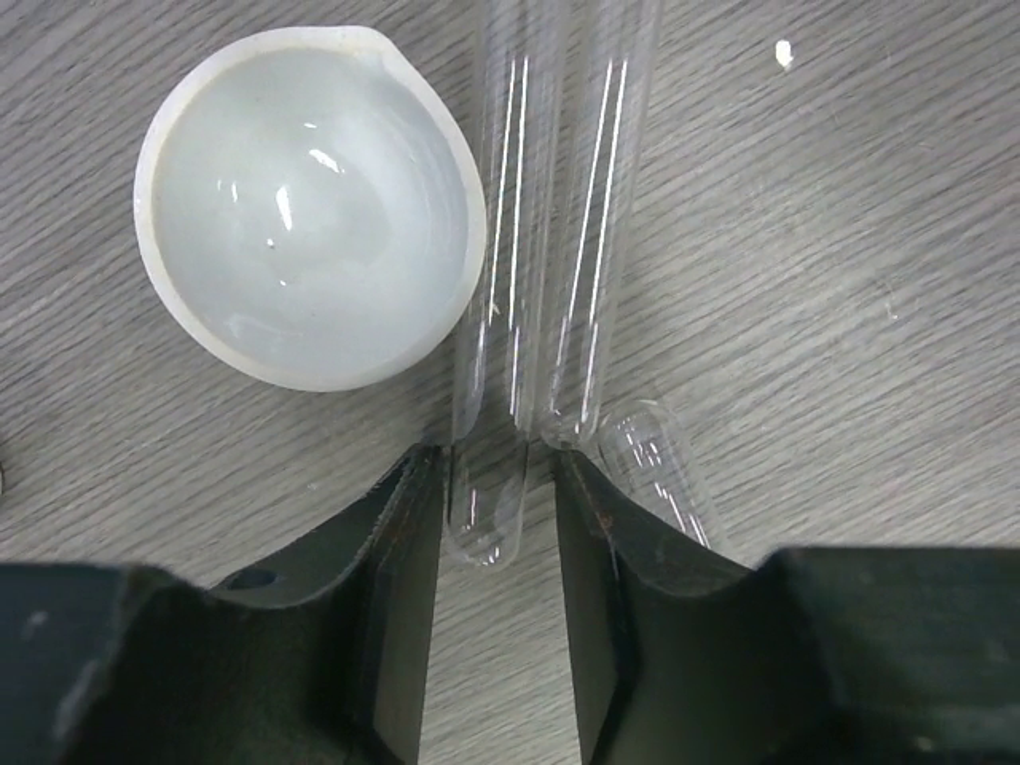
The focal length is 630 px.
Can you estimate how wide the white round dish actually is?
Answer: Approx. 65 mm
